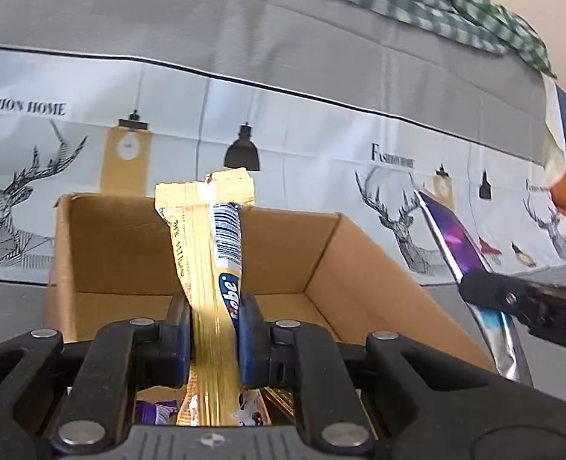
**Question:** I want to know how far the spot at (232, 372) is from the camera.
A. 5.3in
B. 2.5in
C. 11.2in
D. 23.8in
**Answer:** A. 5.3in

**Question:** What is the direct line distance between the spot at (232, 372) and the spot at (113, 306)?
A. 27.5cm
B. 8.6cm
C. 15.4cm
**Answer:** A. 27.5cm

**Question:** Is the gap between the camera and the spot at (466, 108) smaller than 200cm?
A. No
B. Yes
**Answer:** B. Yes

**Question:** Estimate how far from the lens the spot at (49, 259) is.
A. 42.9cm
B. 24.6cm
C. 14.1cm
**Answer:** A. 42.9cm

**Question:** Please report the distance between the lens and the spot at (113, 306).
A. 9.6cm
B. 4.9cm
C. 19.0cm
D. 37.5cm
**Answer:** D. 37.5cm

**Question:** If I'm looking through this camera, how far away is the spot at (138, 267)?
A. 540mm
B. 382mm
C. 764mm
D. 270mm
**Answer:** B. 382mm

